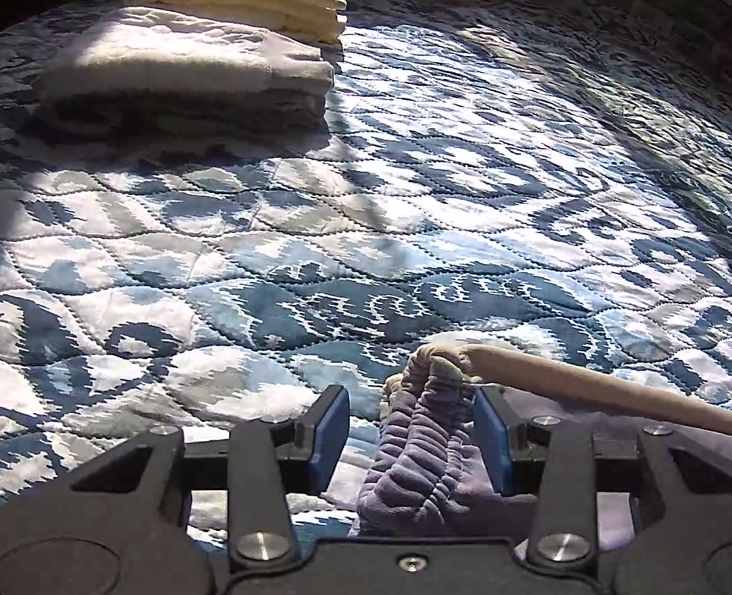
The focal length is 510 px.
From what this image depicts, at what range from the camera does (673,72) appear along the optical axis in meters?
1.11

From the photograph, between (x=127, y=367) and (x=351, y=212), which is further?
(x=351, y=212)

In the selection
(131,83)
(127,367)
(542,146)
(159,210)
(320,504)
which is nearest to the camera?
(320,504)

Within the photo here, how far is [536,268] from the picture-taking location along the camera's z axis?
0.33 metres

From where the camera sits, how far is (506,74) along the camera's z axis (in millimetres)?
654

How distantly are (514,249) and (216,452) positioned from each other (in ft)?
0.94

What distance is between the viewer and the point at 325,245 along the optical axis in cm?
30.7

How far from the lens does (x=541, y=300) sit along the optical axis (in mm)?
307

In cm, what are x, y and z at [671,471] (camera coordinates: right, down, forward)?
(5.2, 3.1, 7.3)

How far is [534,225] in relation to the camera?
1.214 ft

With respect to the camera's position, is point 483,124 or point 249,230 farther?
point 483,124

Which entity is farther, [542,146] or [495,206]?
[542,146]

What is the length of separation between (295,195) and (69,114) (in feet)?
0.67

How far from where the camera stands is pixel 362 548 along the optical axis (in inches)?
2.48

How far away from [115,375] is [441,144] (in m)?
0.33

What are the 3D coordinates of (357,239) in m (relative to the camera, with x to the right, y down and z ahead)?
(-0.005, -0.036, 0.317)

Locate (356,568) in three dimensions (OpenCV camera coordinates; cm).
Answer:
(-0.2, 3.5, 5.9)

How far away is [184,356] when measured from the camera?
22.6 cm

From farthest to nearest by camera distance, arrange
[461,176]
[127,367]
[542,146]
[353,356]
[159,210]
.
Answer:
1. [542,146]
2. [461,176]
3. [159,210]
4. [353,356]
5. [127,367]

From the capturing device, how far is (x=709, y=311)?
347 millimetres

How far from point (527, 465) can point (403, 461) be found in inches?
3.17

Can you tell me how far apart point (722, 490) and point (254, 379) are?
0.635ft

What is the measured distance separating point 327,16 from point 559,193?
34.1cm
